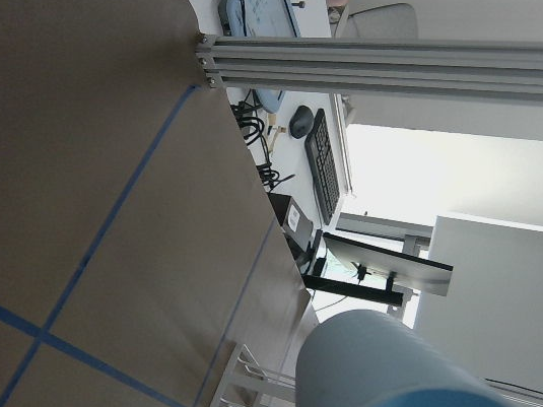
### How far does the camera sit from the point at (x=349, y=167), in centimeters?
181.1 centimeters

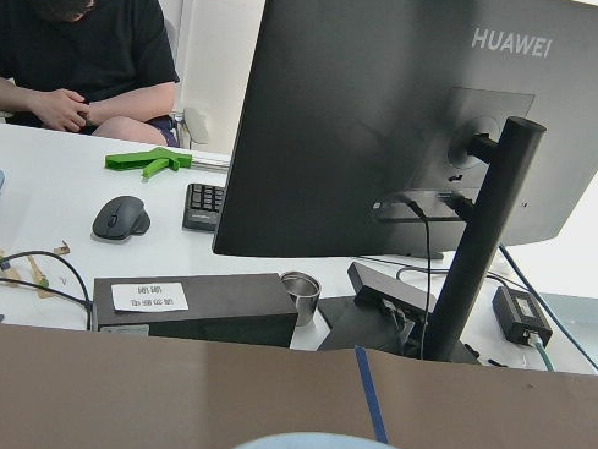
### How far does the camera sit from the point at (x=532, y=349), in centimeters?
82.0 centimeters

